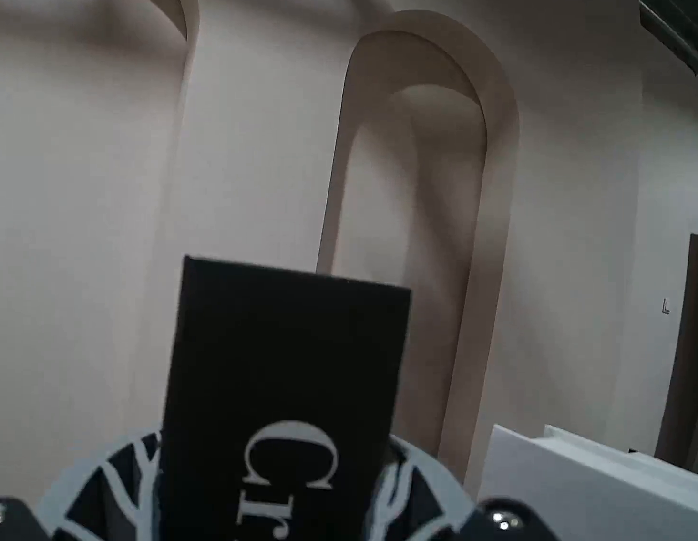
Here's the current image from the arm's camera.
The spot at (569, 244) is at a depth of seven feet.
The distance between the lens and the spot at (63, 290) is four feet.
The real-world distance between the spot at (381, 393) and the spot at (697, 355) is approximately twelve feet.
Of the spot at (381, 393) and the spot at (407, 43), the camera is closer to the spot at (381, 393).
